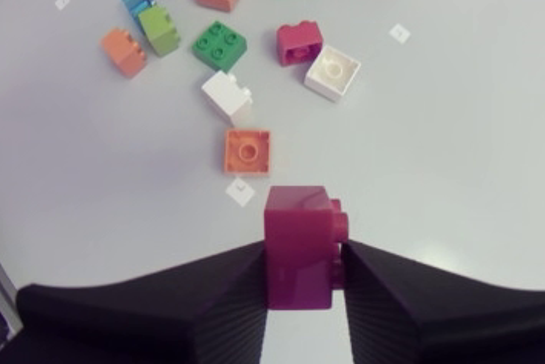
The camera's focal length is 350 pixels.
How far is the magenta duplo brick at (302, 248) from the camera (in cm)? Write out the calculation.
Physical size: about 2.1 cm
Endpoints: (264, 248), (340, 248)
Size in the image = 340 - 264 = 76 px
Distance from the camera = focal length * physical size / size in the image = 350 * 2.1 / 76 = 9.7 cm
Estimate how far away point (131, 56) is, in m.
0.240
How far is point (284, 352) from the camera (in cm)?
23.6
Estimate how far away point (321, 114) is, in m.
0.274
